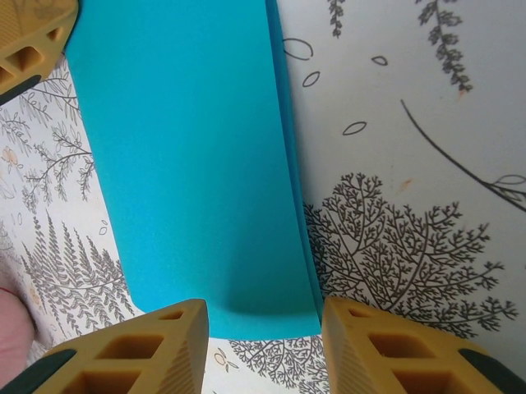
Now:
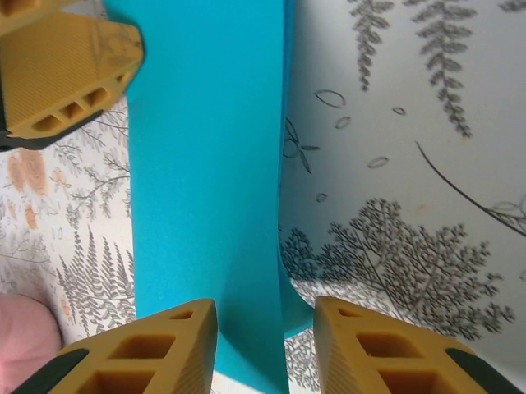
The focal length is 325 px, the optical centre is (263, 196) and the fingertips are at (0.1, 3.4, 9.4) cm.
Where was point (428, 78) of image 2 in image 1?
[417, 14]
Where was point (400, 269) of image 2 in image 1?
[382, 257]
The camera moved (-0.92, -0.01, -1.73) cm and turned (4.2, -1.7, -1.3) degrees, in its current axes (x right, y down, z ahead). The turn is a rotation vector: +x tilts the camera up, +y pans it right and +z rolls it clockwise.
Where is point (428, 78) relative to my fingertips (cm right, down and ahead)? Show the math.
In image 1: (417, 14)
Lens distortion: small
With the camera's turn undone = (417, 14) rotated by (-4.2, 1.7, 1.3) degrees = (427, 45)
Shift in y = 45 - 78 = -33 px
Pixels from centre = 45 - 196 = -151 px
Depth = (focal length * move down - pixels from centre * move ahead) / shift = (325 * (-0.01) - (-151) * (-1.73)) / (-33) = (-3.25 - 261.23) / (-33) = -264.48 / (-33) = 8.0 cm
Right of the camera = (x - centre x) * depth / focal length = (428 - 263) * 8.0 / 325 = 4.1 cm
Down from the camera = (y - centre y) * depth / focal length = (78 - 196) * 8.0 / 325 = -2.9 cm
Offset = (right, down, depth) - fingertips = (4.1, -2.9, 8.0) - (0.1, 3.4, 9.4) = (4.0, -6.3, -1.4) cm
Between the fingers? no
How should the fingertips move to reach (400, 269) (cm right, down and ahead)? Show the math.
In image 1: (382, 257)
Lens distortion: small
With the camera's turn undone = (382, 257) rotated by (-4.2, 1.7, 1.3) degrees = (393, 286)
Shift in y = 286 - 269 = 17 px
Pixels from centre = 286 - 196 = 90 px
Depth = (focal length * move down - pixels from centre * move ahead) / shift = (325 * (-0.01) - 90 * (-1.73)) / 17 = (-3.25 - (-155.7)) / 17 = 152.45 / 17 = 9.0 cm
Right of the camera = (x - centre x) * depth / focal length = (400 - 263) * 9.0 / 325 = 3.8 cm
Down from the camera = (y - centre y) * depth / focal length = (269 - 196) * 9.0 / 325 = 2.0 cm
Offset = (right, down, depth) - fingertips = (3.8, 2.0, 9.0) - (0.1, 3.4, 9.4) = (3.7, -1.4, -0.4) cm
Between the fingers? maybe
